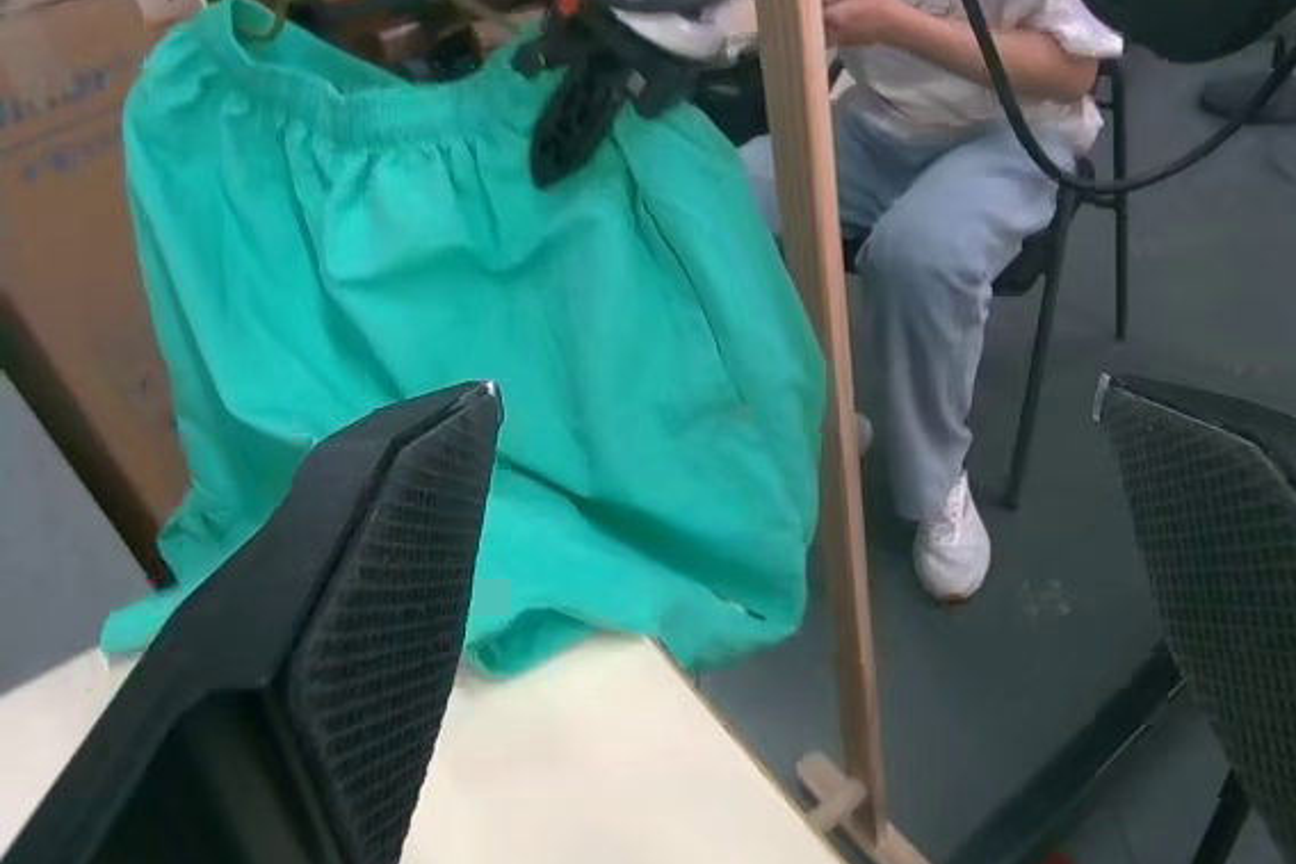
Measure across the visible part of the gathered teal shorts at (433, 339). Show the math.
Real size ≈ 30.3 cm
Opposite edges: (154, 324), (822, 360)
Size in the image = √((822 - 154)² + (360 - 324)²) = 669 px
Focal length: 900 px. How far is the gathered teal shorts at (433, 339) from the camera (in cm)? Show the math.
Distance from the camera = focal length × real size / size in the image = 900 × 30.3 / 669 = 40.8 cm
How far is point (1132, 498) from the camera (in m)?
0.102
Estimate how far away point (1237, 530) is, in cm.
7.9
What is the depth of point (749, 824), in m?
0.271
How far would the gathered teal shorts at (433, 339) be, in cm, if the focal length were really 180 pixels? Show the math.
Distance from the camera = focal length × real size / size in the image = 180 × 30.3 / 669 = 8.2 cm
